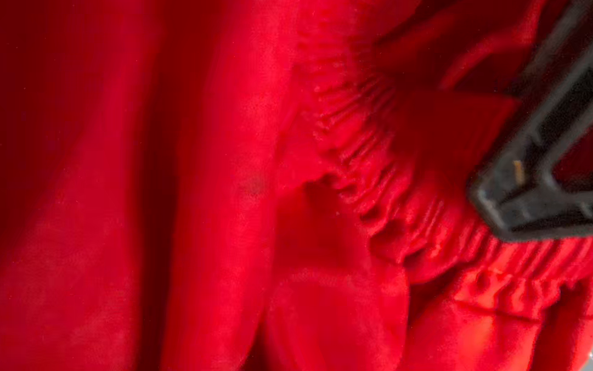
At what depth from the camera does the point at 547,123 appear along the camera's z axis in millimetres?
73

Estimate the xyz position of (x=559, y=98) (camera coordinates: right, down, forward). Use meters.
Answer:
(0.045, -0.014, 0.070)

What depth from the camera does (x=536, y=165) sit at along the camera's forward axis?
0.076 metres

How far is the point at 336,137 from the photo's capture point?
91mm

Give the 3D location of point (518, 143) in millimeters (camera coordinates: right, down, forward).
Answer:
(41, -7, 75)

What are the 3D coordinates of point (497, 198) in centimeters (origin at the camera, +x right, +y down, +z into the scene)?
(4.1, 0.3, 8.2)

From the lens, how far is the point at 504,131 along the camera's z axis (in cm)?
7.8

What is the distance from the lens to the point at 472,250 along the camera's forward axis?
0.300ft

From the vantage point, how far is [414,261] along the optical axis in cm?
9.4

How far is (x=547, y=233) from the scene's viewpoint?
0.262ft

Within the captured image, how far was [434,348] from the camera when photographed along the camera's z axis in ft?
0.303

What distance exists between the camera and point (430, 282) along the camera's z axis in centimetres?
9.5
